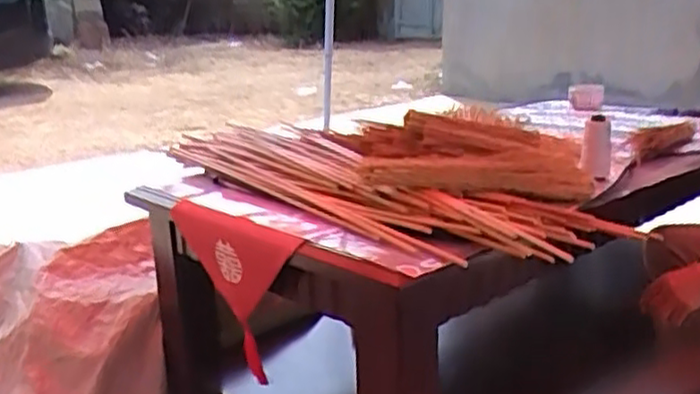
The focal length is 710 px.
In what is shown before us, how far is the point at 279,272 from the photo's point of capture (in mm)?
1046

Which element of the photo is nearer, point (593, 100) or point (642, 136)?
point (642, 136)

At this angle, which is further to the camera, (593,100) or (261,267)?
(593,100)

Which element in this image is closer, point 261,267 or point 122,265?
point 261,267

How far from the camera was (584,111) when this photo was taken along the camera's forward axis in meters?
2.116

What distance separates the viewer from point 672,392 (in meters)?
1.467

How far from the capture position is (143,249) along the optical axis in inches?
61.72

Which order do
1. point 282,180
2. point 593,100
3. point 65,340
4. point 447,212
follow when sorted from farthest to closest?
point 593,100 → point 65,340 → point 282,180 → point 447,212

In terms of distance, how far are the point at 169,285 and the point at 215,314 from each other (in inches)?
4.28

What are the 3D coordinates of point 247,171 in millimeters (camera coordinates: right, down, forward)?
(-188, -47, 1307)

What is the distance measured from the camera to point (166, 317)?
136.4 cm

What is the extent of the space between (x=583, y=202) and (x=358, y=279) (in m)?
0.478

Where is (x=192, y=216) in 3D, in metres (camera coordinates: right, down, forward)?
(-0.255, 0.031, 1.158)

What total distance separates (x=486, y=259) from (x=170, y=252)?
612mm

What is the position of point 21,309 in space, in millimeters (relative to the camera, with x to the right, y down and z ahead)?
(-665, 228, 1446)

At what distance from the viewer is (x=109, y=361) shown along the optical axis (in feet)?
4.500

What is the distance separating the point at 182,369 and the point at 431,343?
23.77 inches

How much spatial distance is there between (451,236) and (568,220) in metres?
0.179

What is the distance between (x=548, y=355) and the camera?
150.8 cm

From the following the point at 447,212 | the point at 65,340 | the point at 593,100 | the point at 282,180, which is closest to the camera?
the point at 447,212

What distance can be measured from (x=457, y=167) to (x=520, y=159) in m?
0.107

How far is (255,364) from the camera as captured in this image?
4.089 ft

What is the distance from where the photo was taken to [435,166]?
3.586 feet
